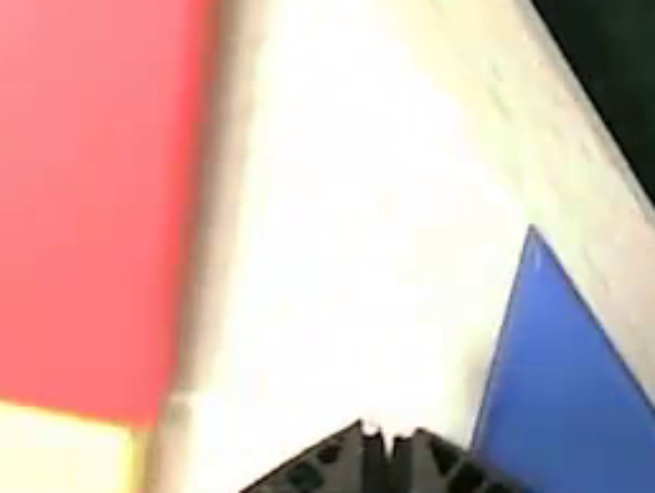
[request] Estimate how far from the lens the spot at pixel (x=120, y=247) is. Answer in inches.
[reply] 5.2 in.
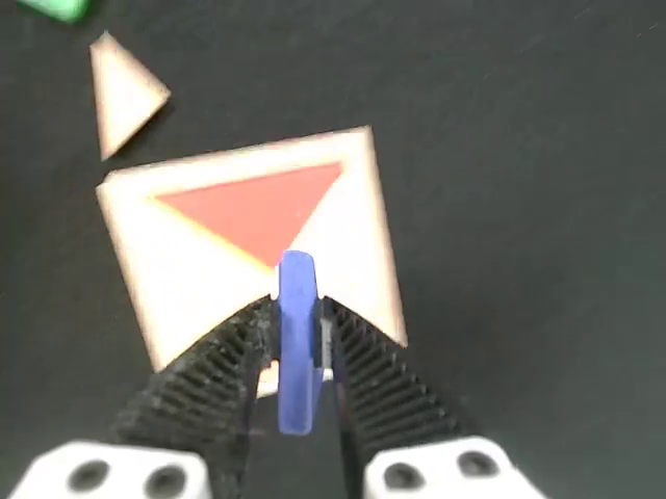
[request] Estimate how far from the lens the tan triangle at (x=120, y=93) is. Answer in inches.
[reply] 8.3 in.
